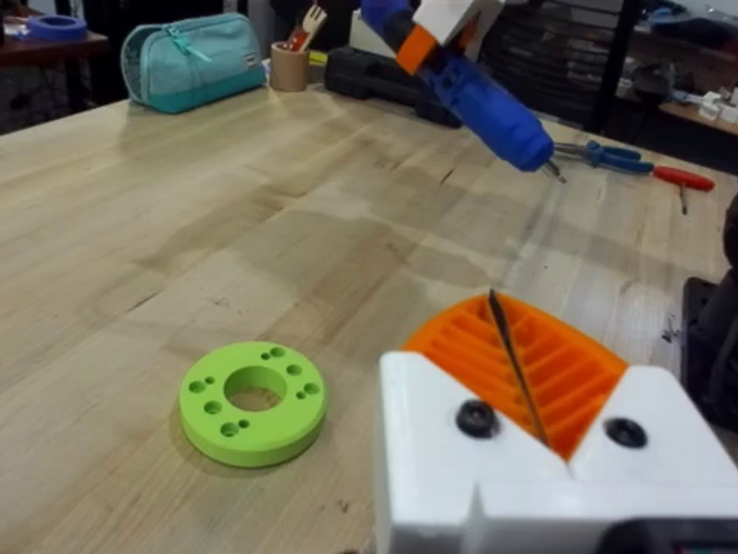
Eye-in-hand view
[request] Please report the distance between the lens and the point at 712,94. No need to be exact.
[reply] ~1.5 meters.
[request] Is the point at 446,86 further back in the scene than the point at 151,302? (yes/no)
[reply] Yes.
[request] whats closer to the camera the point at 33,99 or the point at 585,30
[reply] The point at 585,30.
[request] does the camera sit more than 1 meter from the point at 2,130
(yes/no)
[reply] Yes.
